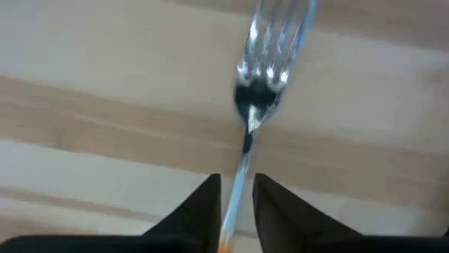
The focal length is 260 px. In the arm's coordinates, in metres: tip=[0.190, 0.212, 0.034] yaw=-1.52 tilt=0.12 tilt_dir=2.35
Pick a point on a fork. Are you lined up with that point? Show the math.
Fork: at (261, 70)
Spot straight below the gripper: (237, 147)
Offset right in the image: about 0.010 m
Offset up in the image: about 0.042 m
Image right, in the arm's axes = (cos(yaw), sin(yaw)) = (cos(-1.52), sin(-1.52)) = (0.051, -0.999)
Image up, in the arm's axes = (-sin(yaw), cos(yaw)) = (0.999, 0.051)
Move = offset right * image right + offset up * image up = 0.010 * (0.051, -0.999) + 0.042 * (0.999, 0.051) = (0.042, -0.008) m
Target = tip + move = (0.190, 0.212) + (0.042, -0.008) = (0.232, 0.204) m
Distance to move = sqrt(0.042^2 + (-0.008)^2) = 0.043 m
Lined up (within 0.02 m)? 0.043 >= 0.02, so no
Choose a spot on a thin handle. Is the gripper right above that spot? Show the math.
Thin handle: at (233, 198)
Spot straight below the gripper: (237, 147)
Offset right in the image: about -0.001 m
Offset up in the image: about -0.035 m
Image right, in the arm's axes = (cos(yaw), sin(yaw)) = (cos(-1.52), sin(-1.52)) = (0.051, -0.999)
Image up, in the arm's axes = (-sin(yaw), cos(yaw)) = (0.999, 0.051)
Move = offset right * image right + offset up * image up = -0.001 * (0.051, -0.999) + (-0.035) * (0.999, 0.051) = (-0.035, -0.001) m
Target = tip + move = (0.190, 0.212) + (-0.035, -0.001) = (0.155, 0.211) m
Distance to move = sqrt((-0.035)^2 + (-0.001)^2) = 0.035 m
Lined up (within 0.02 m)? 0.035 >= 0.02, so no
